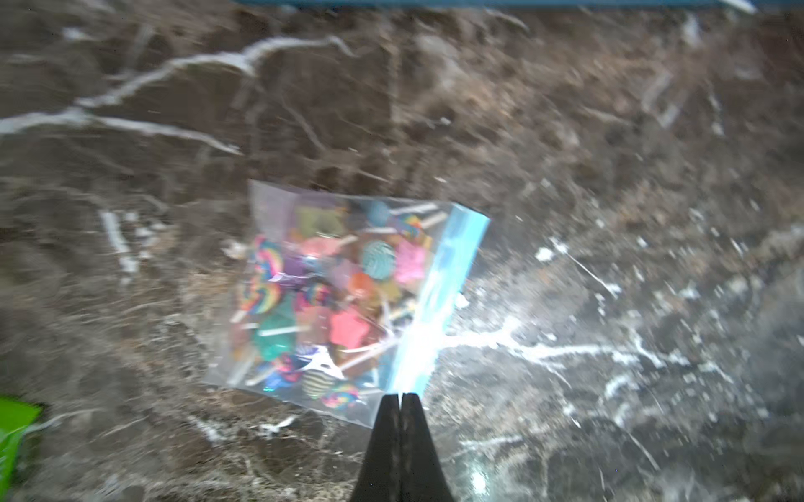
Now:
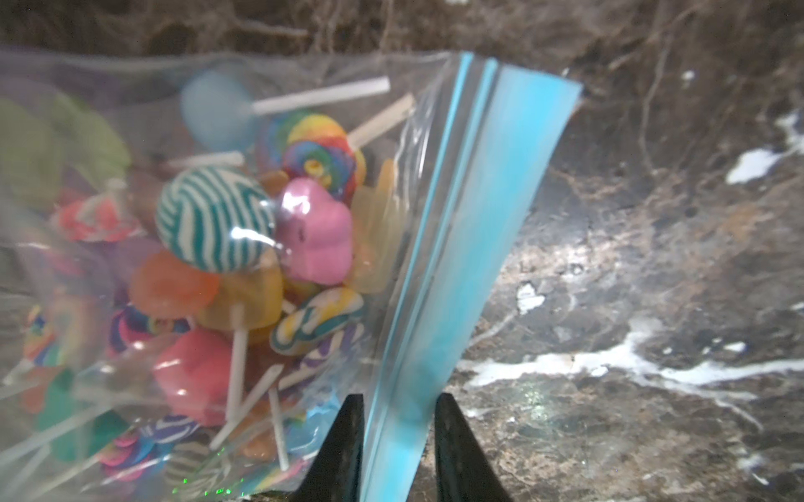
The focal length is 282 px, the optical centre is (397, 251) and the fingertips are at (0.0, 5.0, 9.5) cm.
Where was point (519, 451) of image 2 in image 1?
[453, 396]
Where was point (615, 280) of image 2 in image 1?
[498, 297]
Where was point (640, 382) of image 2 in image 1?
[512, 354]
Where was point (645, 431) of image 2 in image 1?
[517, 385]
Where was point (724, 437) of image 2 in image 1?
[554, 392]
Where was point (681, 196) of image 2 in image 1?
[521, 262]
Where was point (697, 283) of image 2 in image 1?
[531, 302]
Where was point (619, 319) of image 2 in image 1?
[500, 317]
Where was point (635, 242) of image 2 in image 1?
[504, 279]
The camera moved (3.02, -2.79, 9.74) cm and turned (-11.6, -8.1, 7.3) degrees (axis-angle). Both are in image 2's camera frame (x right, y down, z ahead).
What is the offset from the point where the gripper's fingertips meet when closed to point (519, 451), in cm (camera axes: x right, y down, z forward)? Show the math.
In image 1: (453, 396)
Lens distortion: small
Without the rotation = (453, 396) rotated by (11.6, 8.1, -7.3) degrees = (504, 324)
Parallax in y = 324 − 451 = -127 px
Pixels from centre = 324 − 251 = 73 px
Depth = (focal length × move down − pixels from centre × move ahead) / parallax = (282 × (-2.79) − 73 × 9.74) / (-127) = (-786.78 − 711.02) / (-127) = -1497.8 / (-127) = 11.8 cm
Right of the camera ≈ 5.1 cm
Down from the camera ≈ 7.9 cm
From the fingertips = (right, down, depth) − fingertips = (5.1, 7.9, 11.8) − (0.0, 5.0, 9.5) = (5.1, 2.9, 2.3) cm
Between the fingers? no
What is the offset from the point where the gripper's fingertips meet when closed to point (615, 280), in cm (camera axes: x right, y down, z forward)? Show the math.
In image 1: (498, 297)
Lens distortion: small
Without the rotation = (498, 297) rotated by (11.6, 8.1, -7.3) degrees = (546, 224)
Parallax in x = 546 − 615 = -69 px
Pixels from centre = 546 − 397 = 149 px
Depth = (focal length × move right − pixels from centre × move ahead) / parallax = (282 × 3.02 − 149 × 9.74) / (-69) = (851.64 − 1451.26) / (-69) = -599.62 / (-69) = 8.7 cm
Right of the camera = (x − centre x) × depth / focal length = (615 − 397) × 8.7 / 282 = 6.7 cm
Down from the camera = (y − centre y) × depth / focal length = (280 − 251) × 8.7 / 282 = 0.9 cm
From the fingertips = (right, down, depth) − fingertips = (6.7, 0.9, 8.7) − (0.0, 5.0, 9.5) = (6.7, -4.1, -0.8) cm
Between the fingers? no
